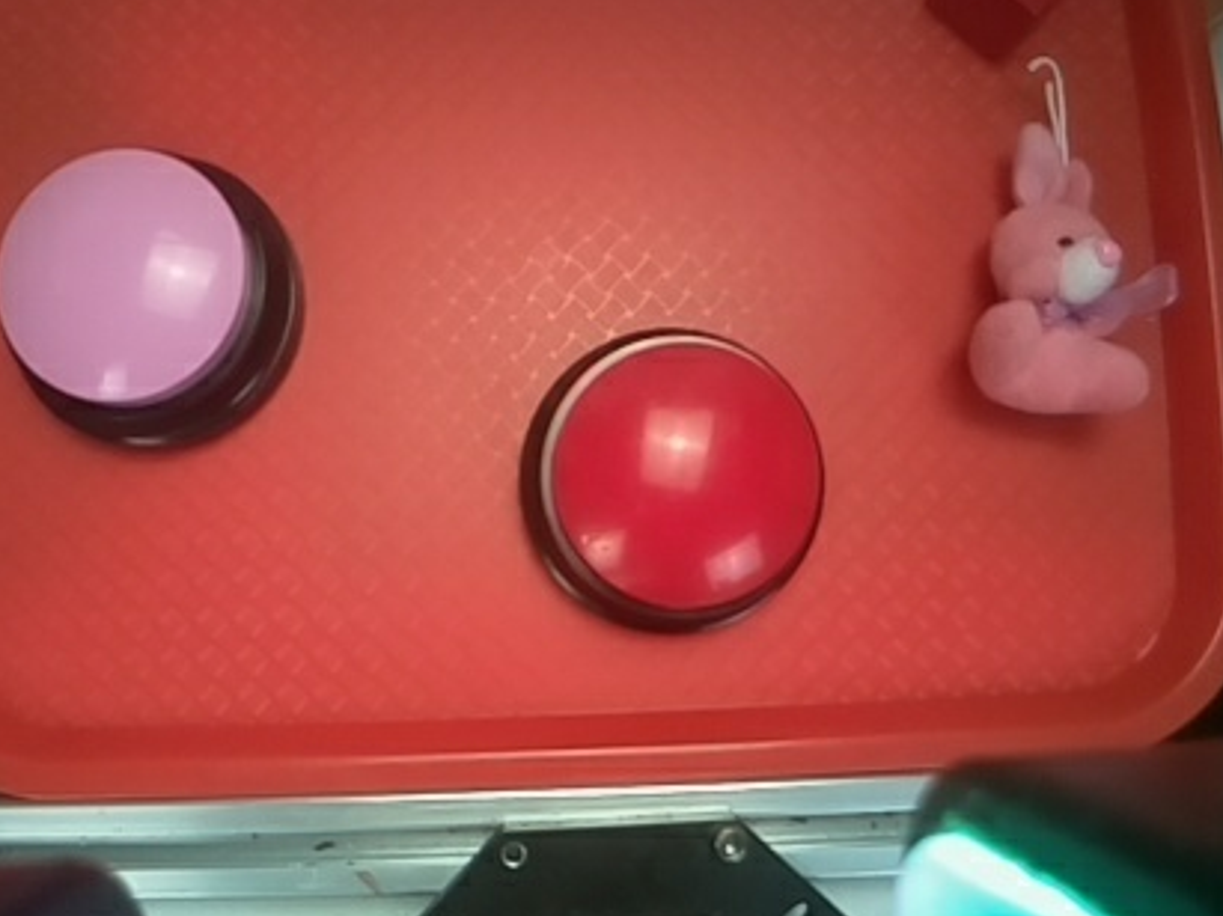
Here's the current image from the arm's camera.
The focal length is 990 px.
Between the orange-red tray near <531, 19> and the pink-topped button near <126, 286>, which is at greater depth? orange-red tray
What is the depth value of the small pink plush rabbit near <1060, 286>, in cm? 26.8
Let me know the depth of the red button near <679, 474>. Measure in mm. 266
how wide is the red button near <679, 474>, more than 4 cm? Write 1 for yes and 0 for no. 1
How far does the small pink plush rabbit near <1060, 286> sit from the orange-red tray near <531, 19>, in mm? 180
